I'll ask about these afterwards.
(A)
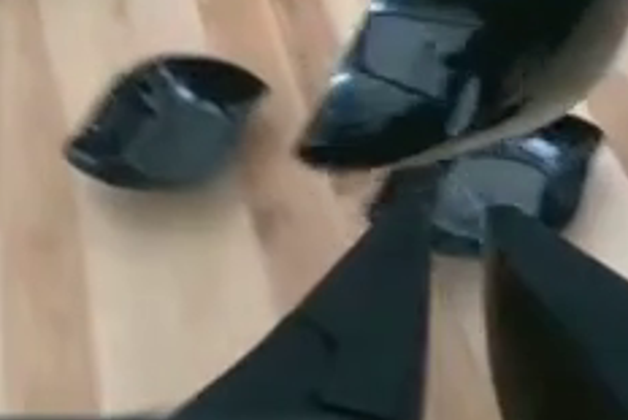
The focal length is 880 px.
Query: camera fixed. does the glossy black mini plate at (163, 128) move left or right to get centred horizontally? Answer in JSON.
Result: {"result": "right"}
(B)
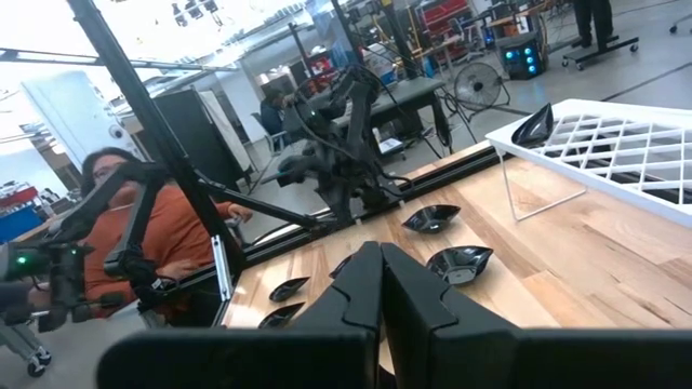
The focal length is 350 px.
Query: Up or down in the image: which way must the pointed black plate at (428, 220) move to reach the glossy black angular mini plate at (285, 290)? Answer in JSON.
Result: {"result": "down"}
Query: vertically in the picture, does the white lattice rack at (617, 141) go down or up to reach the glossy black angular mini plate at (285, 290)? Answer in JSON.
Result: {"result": "down"}
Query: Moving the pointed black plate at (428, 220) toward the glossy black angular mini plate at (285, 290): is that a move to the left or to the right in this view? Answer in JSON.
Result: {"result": "left"}
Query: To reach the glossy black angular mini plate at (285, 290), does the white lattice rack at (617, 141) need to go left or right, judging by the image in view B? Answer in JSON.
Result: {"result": "left"}
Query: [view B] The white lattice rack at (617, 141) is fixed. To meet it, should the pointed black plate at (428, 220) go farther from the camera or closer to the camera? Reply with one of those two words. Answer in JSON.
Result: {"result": "closer"}
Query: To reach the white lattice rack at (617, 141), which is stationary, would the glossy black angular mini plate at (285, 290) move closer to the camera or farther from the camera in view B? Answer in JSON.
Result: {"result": "closer"}
